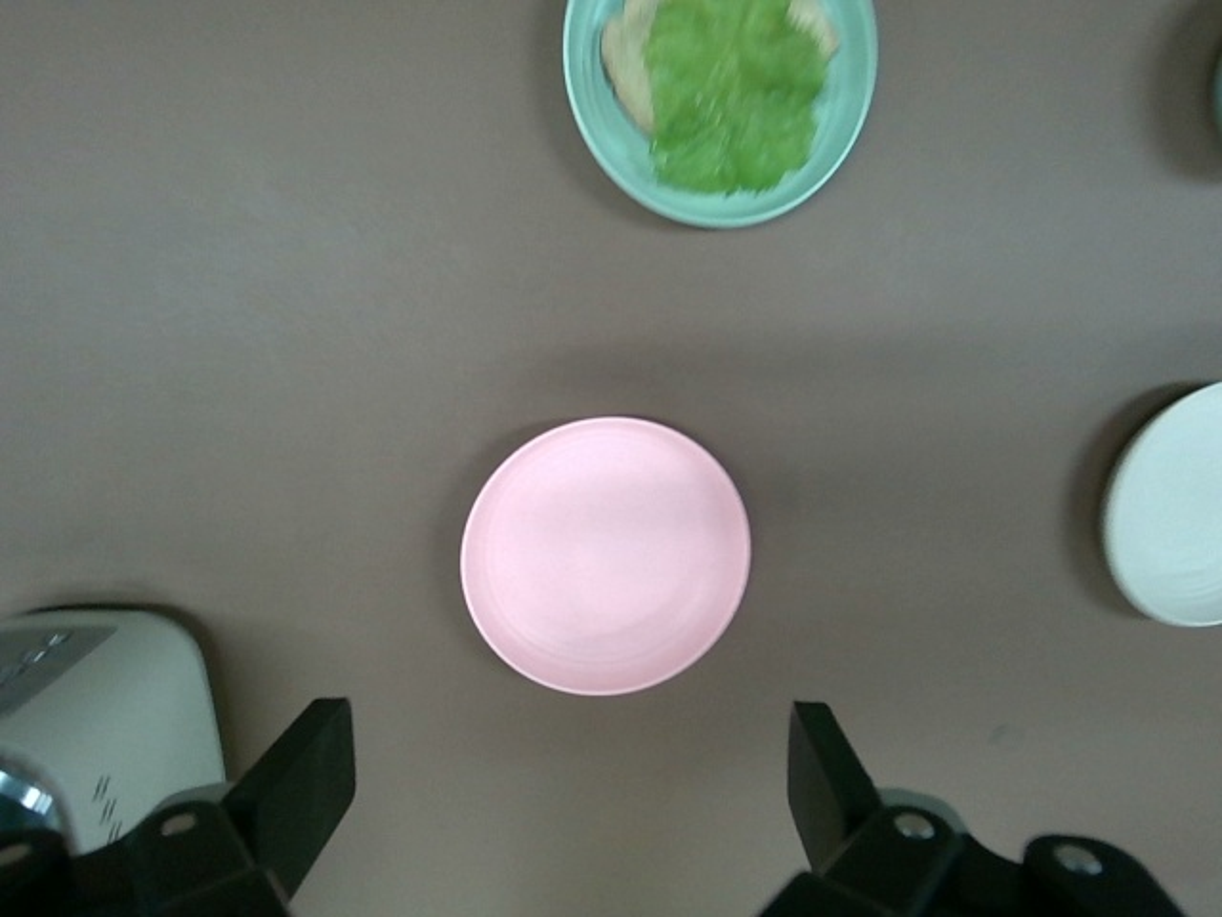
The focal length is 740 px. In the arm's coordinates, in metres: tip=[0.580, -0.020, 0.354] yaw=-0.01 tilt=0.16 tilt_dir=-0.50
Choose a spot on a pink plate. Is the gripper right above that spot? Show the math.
Pink plate: pixel (608, 535)
Spot straight below the gripper: (531, 477)
Error right in the image: about 0.052 m
Error up in the image: about -0.045 m
Image right, in the arm's axes = (cos(yaw), sin(yaw)) = (cos(-0.01), sin(-0.01)) = (1.000, -0.010)
Image up, in the arm's axes = (-sin(yaw), cos(yaw)) = (0.010, 1.000)
Move = error right * image right + error up * image up = 0.052 * (1.000, -0.010) + (-0.045) * (0.010, 1.000) = (0.052, -0.046) m
New position = tip + move = (0.580, -0.020) + (0.052, -0.046) = (0.632, -0.066) m
Distance to move = sqrt(0.052^2 + (-0.046)^2) = 0.069 m
Lined up (within 0.02 m)? 0.069 >= 0.02, so no
